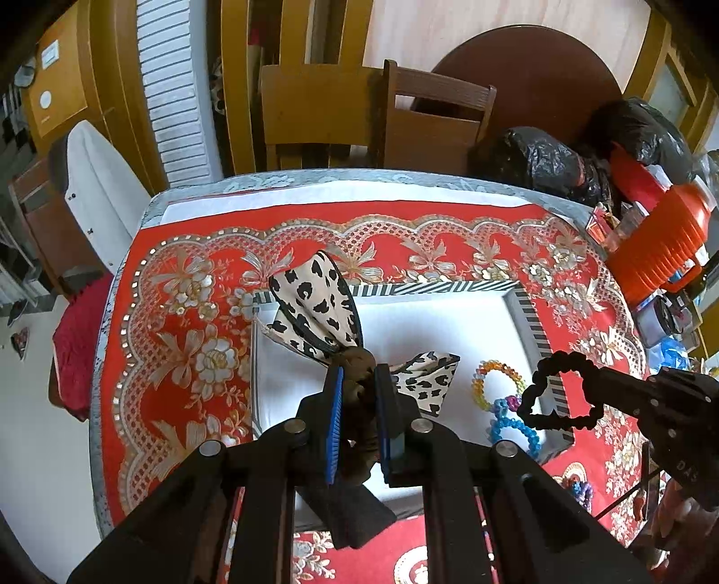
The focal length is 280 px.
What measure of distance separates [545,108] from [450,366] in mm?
1186

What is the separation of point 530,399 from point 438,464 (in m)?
0.138

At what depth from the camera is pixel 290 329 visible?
0.144 meters

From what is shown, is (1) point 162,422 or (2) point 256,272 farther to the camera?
(2) point 256,272

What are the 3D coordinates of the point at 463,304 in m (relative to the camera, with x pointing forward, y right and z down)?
(0.333, 0.131, 0.004)

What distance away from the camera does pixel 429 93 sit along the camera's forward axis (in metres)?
0.623

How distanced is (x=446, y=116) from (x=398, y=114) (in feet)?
0.881

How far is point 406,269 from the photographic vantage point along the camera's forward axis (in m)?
0.355

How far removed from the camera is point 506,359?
0.300m

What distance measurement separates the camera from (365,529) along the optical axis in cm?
15.5

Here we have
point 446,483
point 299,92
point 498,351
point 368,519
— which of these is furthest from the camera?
point 299,92

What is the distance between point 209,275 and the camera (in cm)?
30.9

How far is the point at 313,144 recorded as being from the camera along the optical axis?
32.80 inches

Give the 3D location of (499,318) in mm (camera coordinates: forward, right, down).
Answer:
(331, 183, 22)

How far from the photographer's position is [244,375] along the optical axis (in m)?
0.255

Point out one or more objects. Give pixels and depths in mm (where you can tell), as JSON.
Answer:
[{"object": "black scrunchie", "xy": [535, 391], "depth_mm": 154}, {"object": "beaded bracelets", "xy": [497, 382]}, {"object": "leopard-print bow scrunchie", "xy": [315, 301], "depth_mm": 142}, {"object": "striped tray", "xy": [450, 288], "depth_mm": 314}]

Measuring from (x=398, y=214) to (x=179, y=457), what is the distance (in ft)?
1.422

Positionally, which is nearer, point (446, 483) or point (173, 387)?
point (446, 483)
